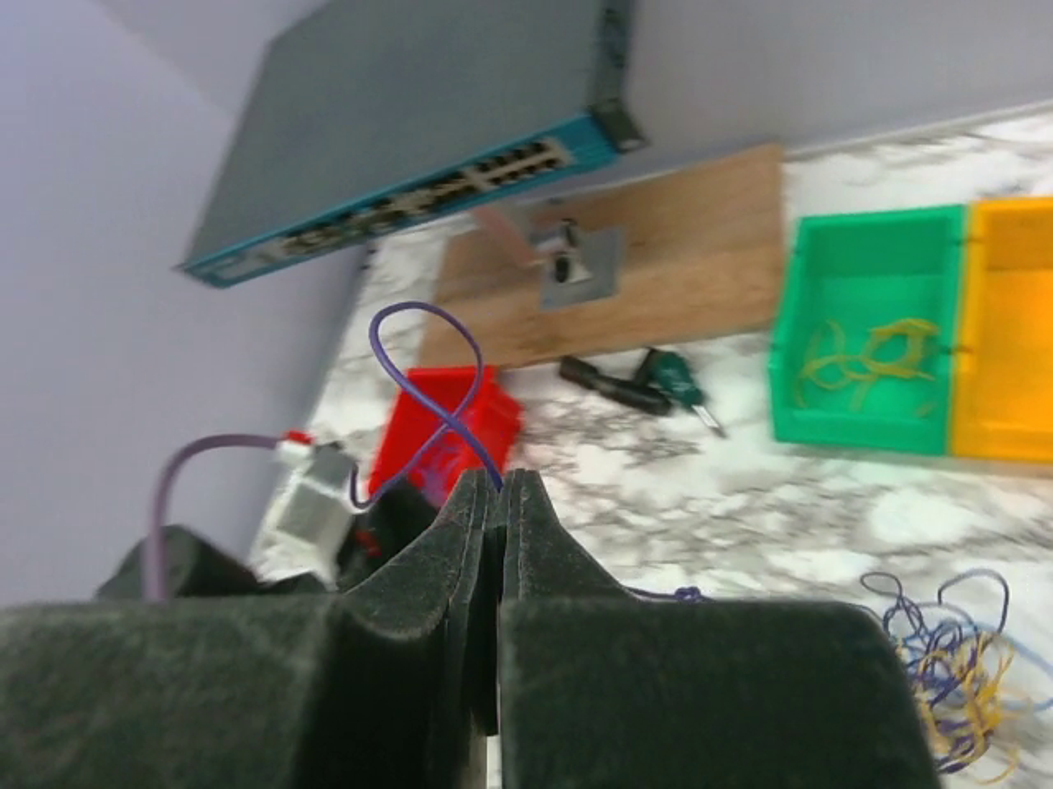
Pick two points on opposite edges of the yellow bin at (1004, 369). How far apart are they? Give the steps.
Actual span ≈ 18.1 cm
Edges: (1001, 201), (1001, 457)
Span in the image = 457 − 201 = 256 px
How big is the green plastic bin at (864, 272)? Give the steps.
Actual span ≈ 18.3 cm
Edges: (854, 446), (875, 213)
Span in the image = √((875 − 854)² + (446 − 213)²) = 234 px
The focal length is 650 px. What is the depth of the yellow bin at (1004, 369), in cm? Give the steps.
Depth = focal length × actual span / span in the image = 650 × 18.1 / 256 = 46.0 cm
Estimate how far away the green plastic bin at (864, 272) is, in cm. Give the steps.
Depth = focal length × actual span / span in the image = 650 × 18.3 / 234 = 50.8 cm
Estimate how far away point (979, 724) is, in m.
0.396
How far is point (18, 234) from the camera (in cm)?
65.7
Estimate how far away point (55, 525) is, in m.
0.682
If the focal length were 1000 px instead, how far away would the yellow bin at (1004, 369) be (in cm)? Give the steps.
Depth = focal length × actual span / span in the image = 1000 × 18.1 / 256 = 70.7 cm
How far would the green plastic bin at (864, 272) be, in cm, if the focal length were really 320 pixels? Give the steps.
Depth = focal length × actual span / span in the image = 320 × 18.3 / 234 = 25.0 cm
